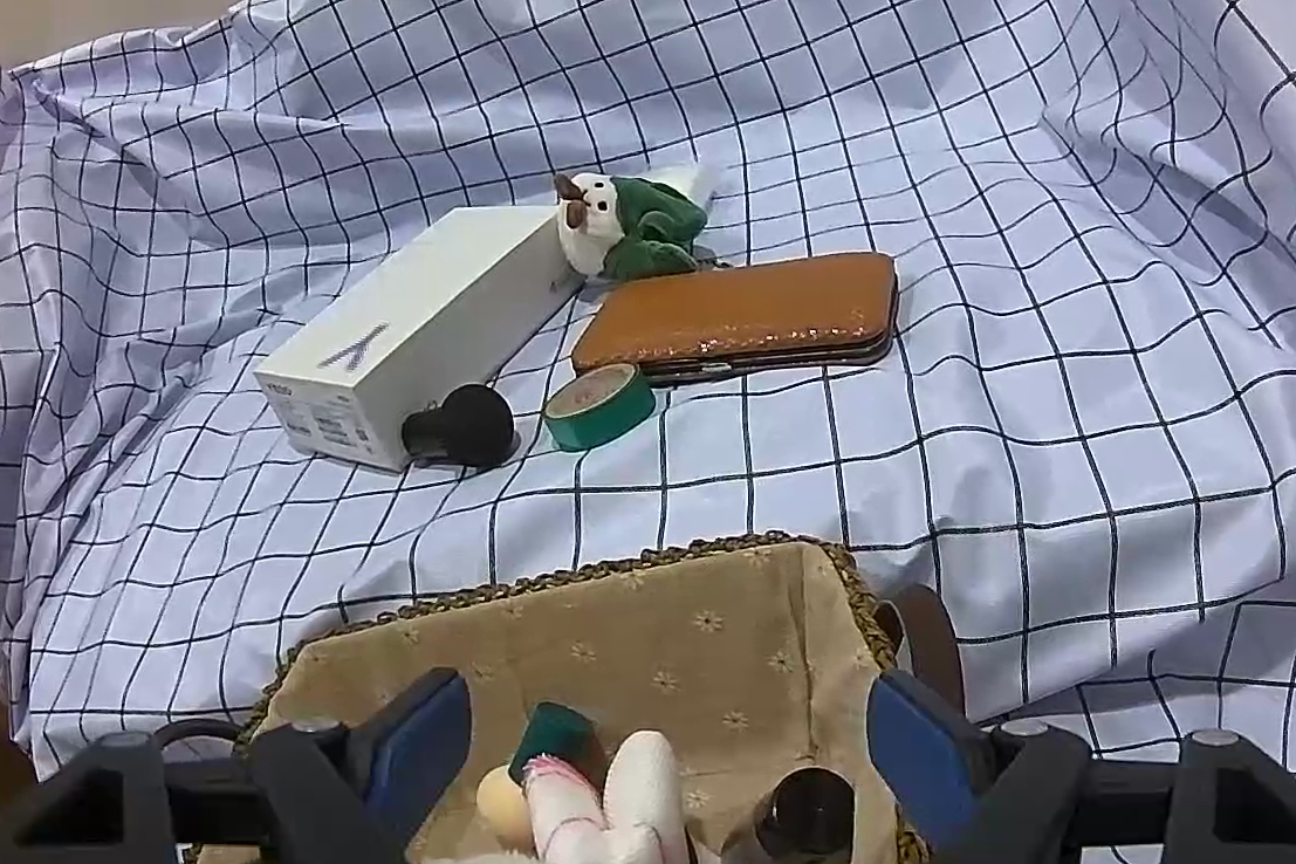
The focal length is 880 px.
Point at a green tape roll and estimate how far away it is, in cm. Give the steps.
Location: (608, 400)
Edges: (549, 431), (646, 382)
Apparent span = sqrt((646 - 549)^2 + (431 - 382)^2) = 109 px
Actual span: about 4.7 cm
Distance from the camera = focal length * actual span / apparent span = 880 * 4.7 / 109 = 37.9 cm
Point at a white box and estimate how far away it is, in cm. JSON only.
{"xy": [459, 300], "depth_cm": 43.9}
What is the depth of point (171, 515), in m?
0.45
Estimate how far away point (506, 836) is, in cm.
32.2
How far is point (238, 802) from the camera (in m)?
0.08
